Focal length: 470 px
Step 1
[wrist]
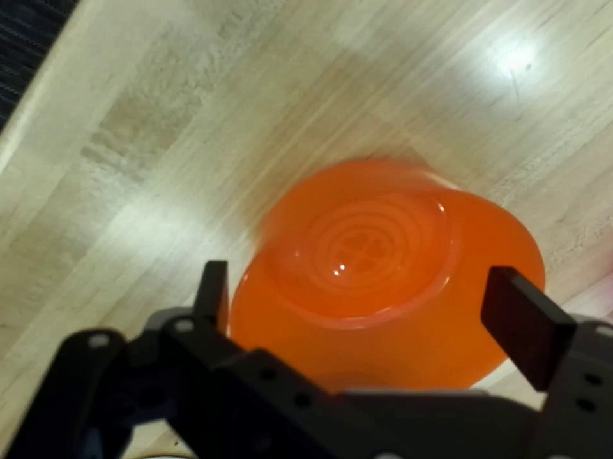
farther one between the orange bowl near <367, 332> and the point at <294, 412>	The orange bowl near <367, 332>.
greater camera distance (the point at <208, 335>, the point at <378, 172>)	The point at <378, 172>.
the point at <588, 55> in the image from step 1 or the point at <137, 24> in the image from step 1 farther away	The point at <588, 55> in the image from step 1.
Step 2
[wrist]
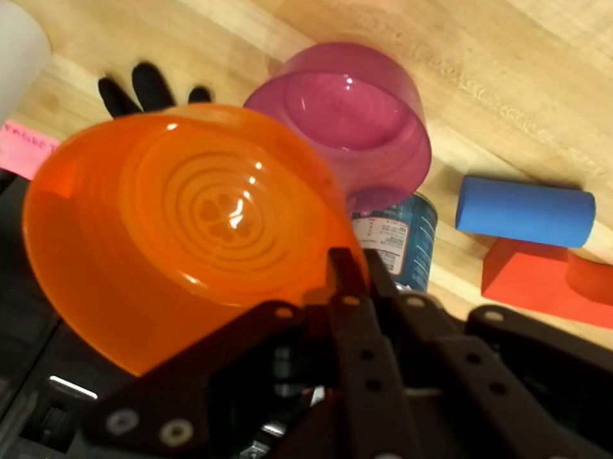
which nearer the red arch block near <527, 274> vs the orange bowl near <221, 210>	The orange bowl.
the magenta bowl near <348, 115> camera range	320 mm.
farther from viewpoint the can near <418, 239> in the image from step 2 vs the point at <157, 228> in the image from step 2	The can near <418, 239> in the image from step 2.
